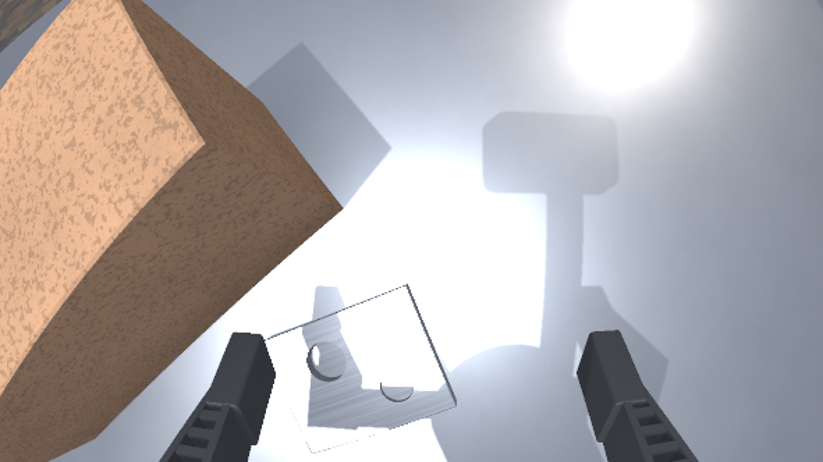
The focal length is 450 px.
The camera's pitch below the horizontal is 84°.
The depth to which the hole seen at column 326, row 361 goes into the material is 7mm.
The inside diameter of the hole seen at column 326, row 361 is 17mm.
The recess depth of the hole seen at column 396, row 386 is 3mm.
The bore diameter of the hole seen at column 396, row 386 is 14mm.
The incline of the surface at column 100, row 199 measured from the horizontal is 0°.
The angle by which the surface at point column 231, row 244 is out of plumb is 0°.
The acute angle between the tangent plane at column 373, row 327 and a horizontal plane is 0°.
